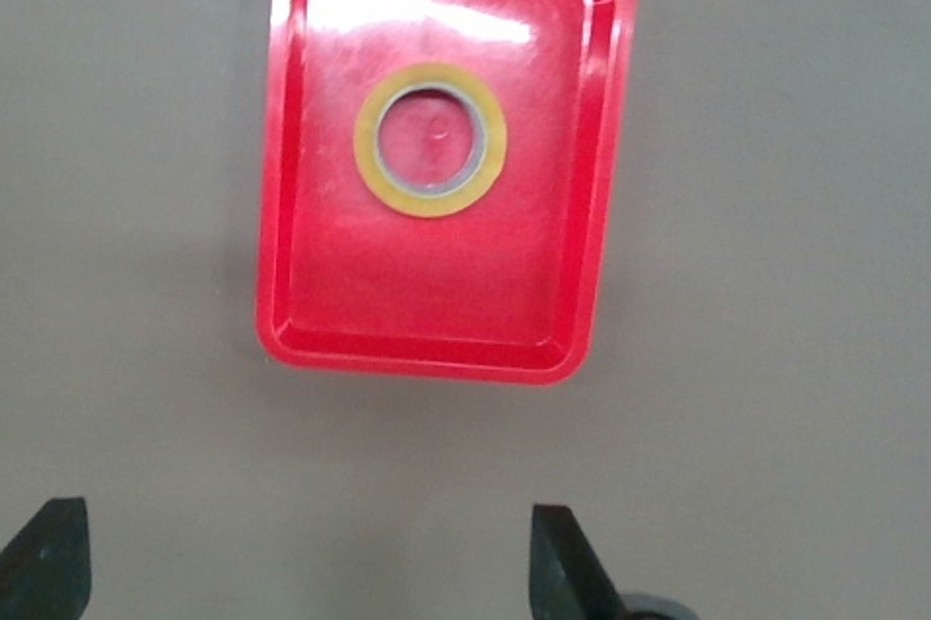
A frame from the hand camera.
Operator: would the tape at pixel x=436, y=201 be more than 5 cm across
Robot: Yes.
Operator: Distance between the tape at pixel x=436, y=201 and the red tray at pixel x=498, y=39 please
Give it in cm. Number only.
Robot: 13.2
